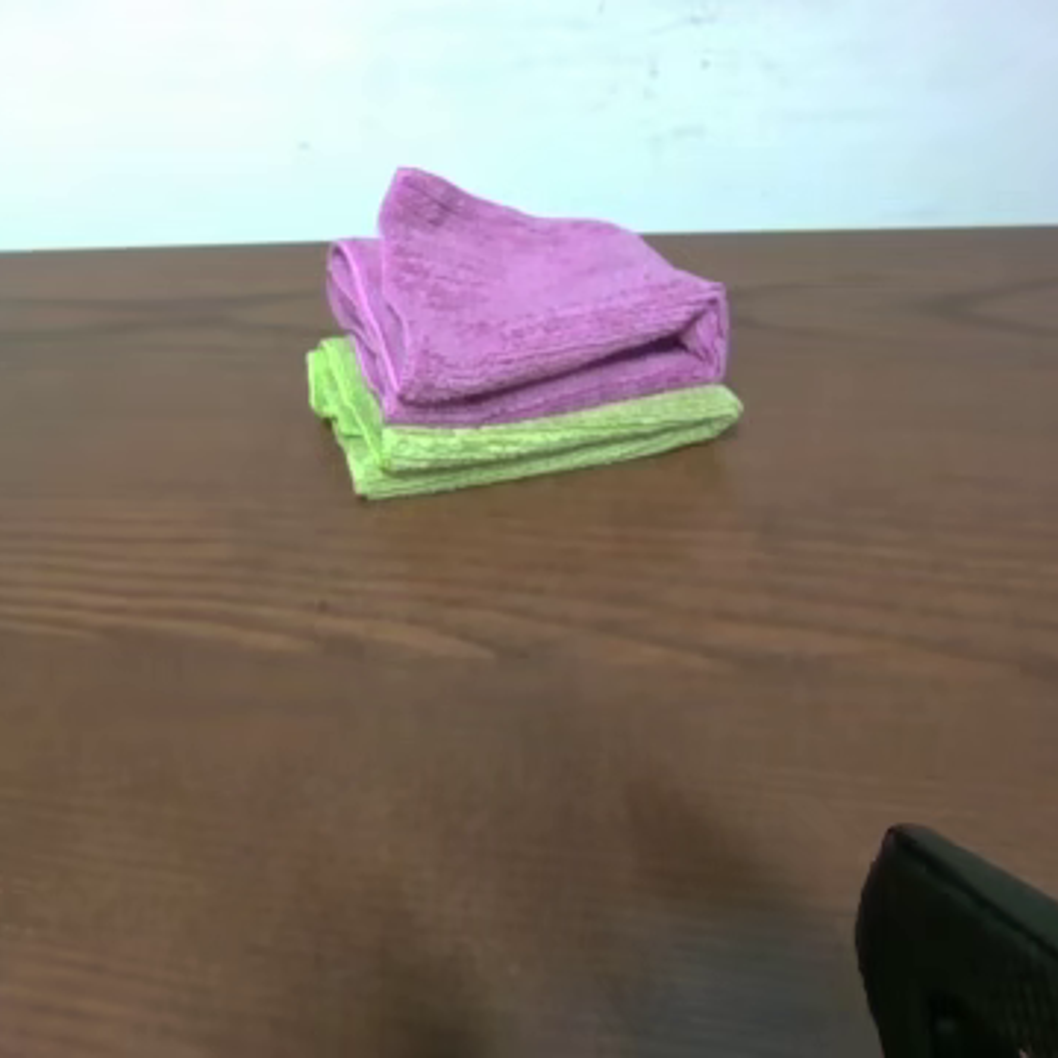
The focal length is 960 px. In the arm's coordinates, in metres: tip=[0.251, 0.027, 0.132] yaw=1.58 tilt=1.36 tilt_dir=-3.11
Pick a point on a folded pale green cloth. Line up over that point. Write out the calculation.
Folded pale green cloth: pixel (530, 445)
Where the gripper would land: below the picture
Offset right in the picture ≈ 0.034 m
Offset up in the picture ≈ 0.265 m
Picture right, in the arm's axes = (cos(yaw), sin(yaw)) = (cos(1.58), sin(1.58)) = (-0.009, 1.000)
Picture up, in the arm's axes = (-sin(yaw), cos(yaw)) = (-1.000, -0.009)
Move = offset right × picture right + offset up × picture up = 0.034 × (-0.009, 1.000) + 0.265 × (-1.000, -0.009) = (-0.265, 0.032) m
Target = tip + move = (0.251, 0.027) + (-0.265, 0.032) = (-0.014, 0.059) m
Length of the move = √((-0.265)² + 0.032²) = 0.267 m
Lined up before the move (within 0.02 m)? 0.267 ≥ 0.02, so no
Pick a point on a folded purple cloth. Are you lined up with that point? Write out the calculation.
Folded purple cloth: pixel (530, 295)
Where the gripper would land: below the picture
Offset right in the picture ≈ 0.038 m
Offset up in the picture ≈ 0.302 m
Picture right, in the arm's axes = (cos(yaw), sin(yaw)) = (cos(1.58), sin(1.58)) = (-0.009, 1.000)
Picture up, in the arm's axes = (-sin(yaw), cos(yaw)) = (-1.000, -0.009)
Move = offset right × picture right + offset up × picture up = 0.038 × (-0.009, 1.000) + 0.302 × (-1.000, -0.009) = (-0.302, 0.035) m
Target = tip + move = (0.251, 0.027) + (-0.302, 0.035) = (-0.051, 0.062) m
Length of the move = √((-0.302)² + 0.035²) = 0.304 m
Lined up (within 0.02 m)? 0.304 ≥ 0.02, so no
